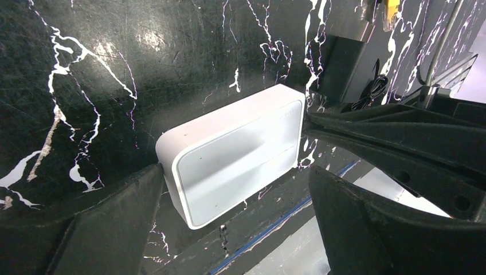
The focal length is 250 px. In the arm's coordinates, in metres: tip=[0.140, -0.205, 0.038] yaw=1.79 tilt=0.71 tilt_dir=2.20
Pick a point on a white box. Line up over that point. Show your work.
White box: pixel (228, 152)
Going straight down, the gripper lands at: (229, 164)
Offset right in the picture: about -0.001 m
Offset up in the picture: about 0.010 m
Picture right, in the arm's axes = (cos(yaw), sin(yaw)) = (cos(1.79), sin(1.79)) = (-0.217, 0.976)
Picture up, in the arm's axes = (-sin(yaw), cos(yaw)) = (-0.976, -0.217)
Move = offset right * picture right + offset up * picture up = -0.001 * (-0.217, 0.976) + 0.010 * (-0.976, -0.217) = (-0.010, -0.003) m
Goal = tip + move = (0.140, -0.205) + (-0.010, -0.003) = (0.130, -0.208) m
Length of the move = sqrt((-0.010)^2 + (-0.003)^2) = 0.010 m
Lined up to begin with (within 0.02 m)? 0.010 < 0.02, so yes
